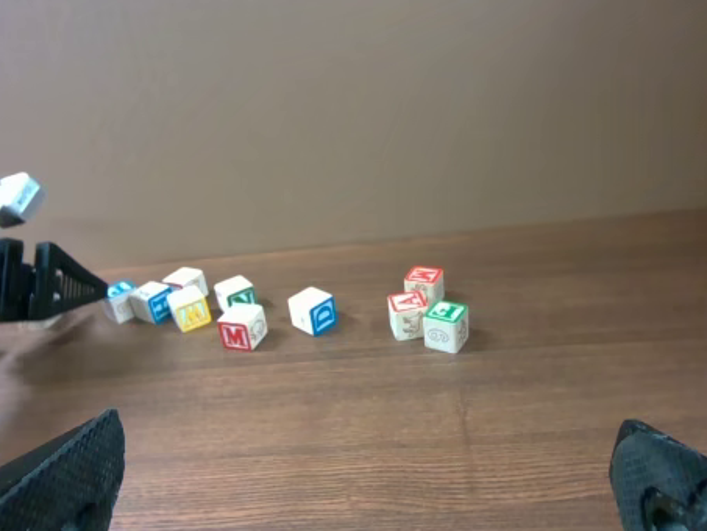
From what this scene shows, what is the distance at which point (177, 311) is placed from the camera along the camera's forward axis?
0.49m

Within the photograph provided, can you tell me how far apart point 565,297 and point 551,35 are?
288 mm

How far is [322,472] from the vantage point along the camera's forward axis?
12.78 inches

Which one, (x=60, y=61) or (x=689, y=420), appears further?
(x=60, y=61)

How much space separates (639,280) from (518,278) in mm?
114

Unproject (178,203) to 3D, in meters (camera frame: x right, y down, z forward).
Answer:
(-0.213, -0.076, 0.623)

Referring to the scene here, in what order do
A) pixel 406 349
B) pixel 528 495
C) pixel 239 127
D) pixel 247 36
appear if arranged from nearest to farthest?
pixel 528 495 < pixel 406 349 < pixel 247 36 < pixel 239 127

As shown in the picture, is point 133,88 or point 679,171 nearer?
point 133,88

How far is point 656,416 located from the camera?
0.33 meters

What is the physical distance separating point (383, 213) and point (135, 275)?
0.32 m

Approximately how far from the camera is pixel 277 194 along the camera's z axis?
0.62 m

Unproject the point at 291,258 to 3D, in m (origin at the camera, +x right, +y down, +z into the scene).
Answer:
(-0.076, -0.009, 0.621)

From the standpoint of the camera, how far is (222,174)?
0.61 meters

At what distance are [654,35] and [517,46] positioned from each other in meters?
0.15

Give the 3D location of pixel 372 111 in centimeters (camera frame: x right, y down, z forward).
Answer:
(2.2, -17.5, 57.4)

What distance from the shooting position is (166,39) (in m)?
0.54

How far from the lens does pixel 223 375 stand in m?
0.43

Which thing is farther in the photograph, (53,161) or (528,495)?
(53,161)

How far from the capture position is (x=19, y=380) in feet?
1.50

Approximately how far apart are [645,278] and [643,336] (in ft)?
0.34

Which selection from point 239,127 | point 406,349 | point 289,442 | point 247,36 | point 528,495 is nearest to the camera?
point 528,495

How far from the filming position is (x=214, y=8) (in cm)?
52.6

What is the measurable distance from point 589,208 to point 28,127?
0.67m
